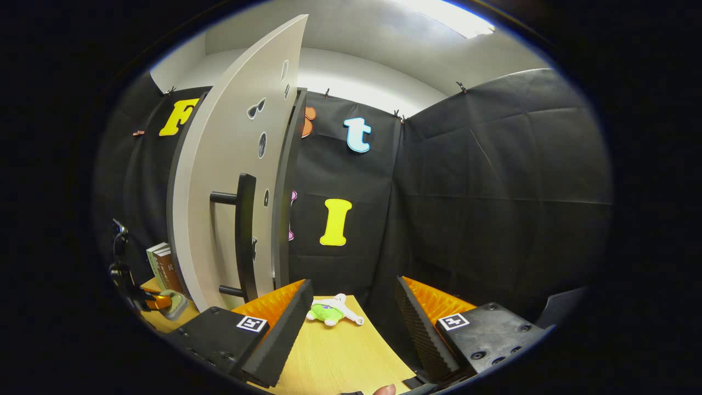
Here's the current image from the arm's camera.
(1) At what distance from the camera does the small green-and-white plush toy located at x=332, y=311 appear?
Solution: 55.6 cm
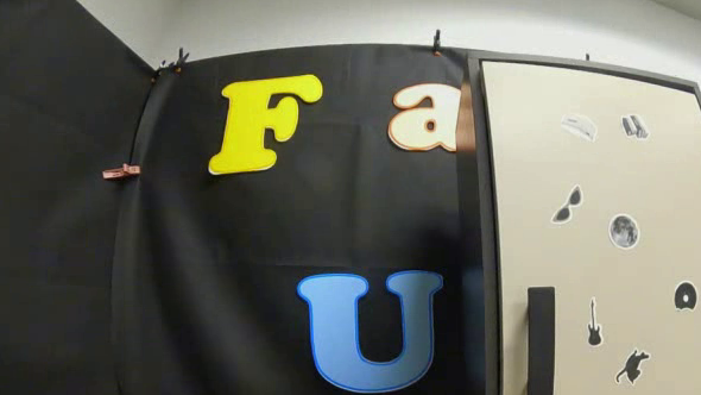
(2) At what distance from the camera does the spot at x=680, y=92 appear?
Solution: 40.1 cm
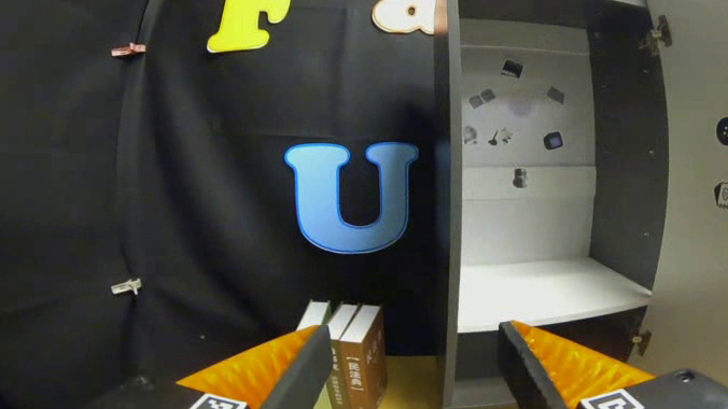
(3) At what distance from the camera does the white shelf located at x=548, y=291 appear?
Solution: 53.4 cm
